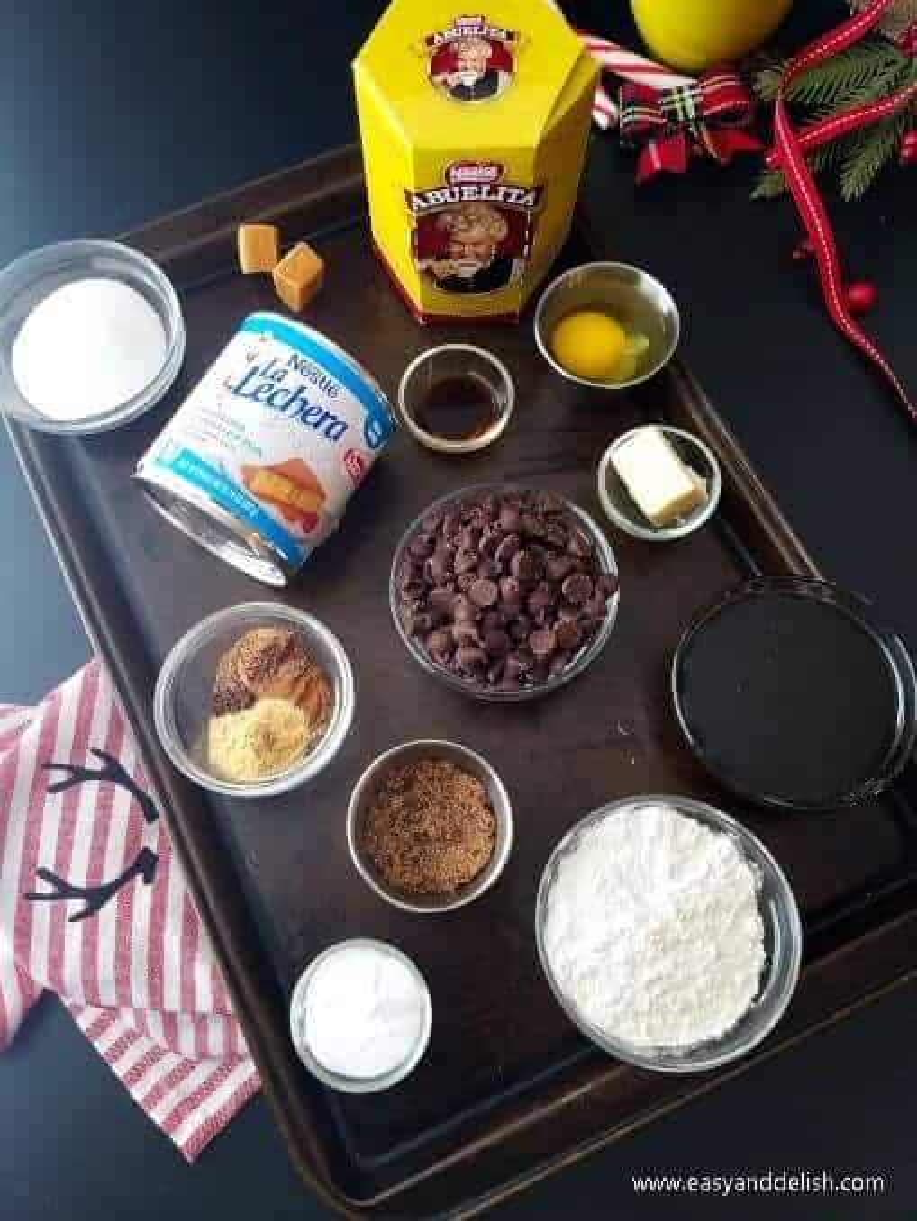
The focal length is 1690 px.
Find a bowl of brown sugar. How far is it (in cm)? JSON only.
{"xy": [429, 825], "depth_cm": 75.3}
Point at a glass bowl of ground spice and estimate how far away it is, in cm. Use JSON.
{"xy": [254, 699], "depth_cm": 76.8}
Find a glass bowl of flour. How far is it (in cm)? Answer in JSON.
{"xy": [669, 931], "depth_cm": 72.3}
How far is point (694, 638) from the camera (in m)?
0.77
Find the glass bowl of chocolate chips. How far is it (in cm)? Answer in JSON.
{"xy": [503, 591], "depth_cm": 74.6}
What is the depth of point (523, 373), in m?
0.81
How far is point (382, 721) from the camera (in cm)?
76.8
